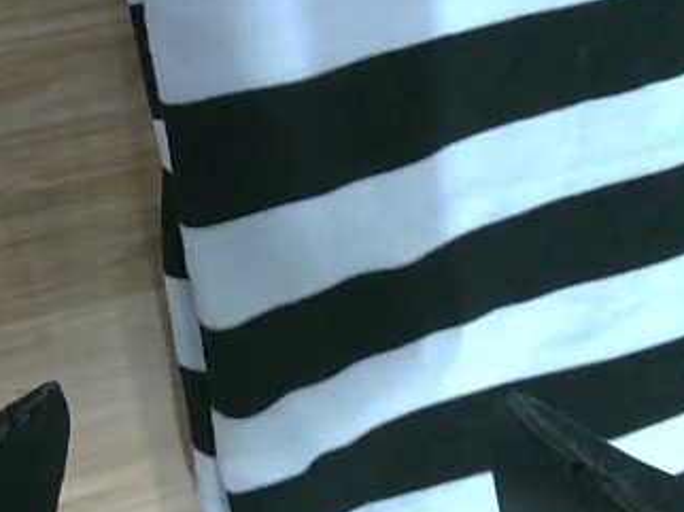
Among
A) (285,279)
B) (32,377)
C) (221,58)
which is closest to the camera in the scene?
(221,58)

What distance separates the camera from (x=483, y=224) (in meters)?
0.160

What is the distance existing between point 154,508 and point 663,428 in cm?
11.9

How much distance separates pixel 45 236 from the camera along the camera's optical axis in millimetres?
153

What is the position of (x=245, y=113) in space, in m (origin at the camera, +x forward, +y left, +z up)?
(0.126, 0.015, 0.021)

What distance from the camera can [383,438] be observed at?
0.554 feet

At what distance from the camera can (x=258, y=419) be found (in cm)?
15.0

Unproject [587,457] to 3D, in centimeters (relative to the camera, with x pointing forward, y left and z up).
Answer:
(10.6, -3.1, -2.6)

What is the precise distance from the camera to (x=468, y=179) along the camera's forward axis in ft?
0.505

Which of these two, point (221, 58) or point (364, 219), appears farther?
point (364, 219)

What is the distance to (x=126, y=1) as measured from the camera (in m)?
0.143

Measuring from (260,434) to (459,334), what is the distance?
4.5 centimetres

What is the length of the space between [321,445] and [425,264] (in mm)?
41

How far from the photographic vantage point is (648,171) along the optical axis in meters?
0.173

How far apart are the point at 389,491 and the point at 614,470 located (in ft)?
0.262

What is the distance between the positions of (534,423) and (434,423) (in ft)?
0.173

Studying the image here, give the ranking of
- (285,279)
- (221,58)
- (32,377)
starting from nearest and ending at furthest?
(221,58)
(285,279)
(32,377)

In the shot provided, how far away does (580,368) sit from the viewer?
18.1 cm

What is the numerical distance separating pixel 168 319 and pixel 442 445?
63 mm

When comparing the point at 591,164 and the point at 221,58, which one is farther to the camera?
the point at 591,164

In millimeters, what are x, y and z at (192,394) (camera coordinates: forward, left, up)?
(160, 29, -27)

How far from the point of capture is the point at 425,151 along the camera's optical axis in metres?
0.146
